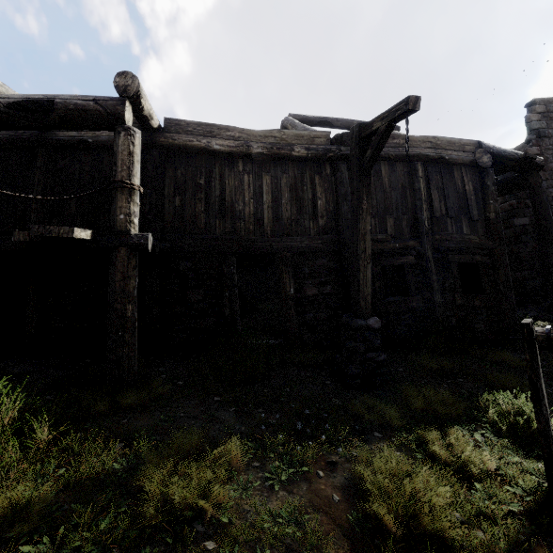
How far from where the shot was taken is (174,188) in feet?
23.6

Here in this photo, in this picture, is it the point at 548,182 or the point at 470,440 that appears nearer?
the point at 470,440

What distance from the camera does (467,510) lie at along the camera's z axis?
2986mm

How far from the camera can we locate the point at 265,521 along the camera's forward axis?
257cm

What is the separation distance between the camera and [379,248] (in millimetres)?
8205

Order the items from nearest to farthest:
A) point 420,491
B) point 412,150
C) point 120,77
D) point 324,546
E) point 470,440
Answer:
point 324,546 < point 420,491 < point 470,440 < point 120,77 < point 412,150

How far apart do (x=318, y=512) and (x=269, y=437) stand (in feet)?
3.84

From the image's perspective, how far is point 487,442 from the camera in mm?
4045

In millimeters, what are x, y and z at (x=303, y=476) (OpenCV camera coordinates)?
(284, 2123, 3250)

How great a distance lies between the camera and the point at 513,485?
332cm

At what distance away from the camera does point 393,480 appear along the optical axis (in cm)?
317

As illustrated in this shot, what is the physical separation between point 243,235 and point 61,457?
5.42 meters

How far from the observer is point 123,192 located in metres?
4.84

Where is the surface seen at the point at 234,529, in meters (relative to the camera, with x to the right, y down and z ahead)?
(-0.34, 2.06, 2.49)

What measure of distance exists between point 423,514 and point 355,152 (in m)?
5.20

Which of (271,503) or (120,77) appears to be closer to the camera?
(271,503)

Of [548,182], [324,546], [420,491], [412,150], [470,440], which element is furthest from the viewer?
[548,182]

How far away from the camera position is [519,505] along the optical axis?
10.2 feet

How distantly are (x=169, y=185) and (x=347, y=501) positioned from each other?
6.89m

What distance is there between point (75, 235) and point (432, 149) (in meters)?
9.23

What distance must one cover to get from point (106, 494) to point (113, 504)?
161 mm

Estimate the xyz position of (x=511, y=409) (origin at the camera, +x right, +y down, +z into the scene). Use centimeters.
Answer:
(349, 197, 455)

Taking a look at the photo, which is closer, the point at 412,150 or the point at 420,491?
the point at 420,491
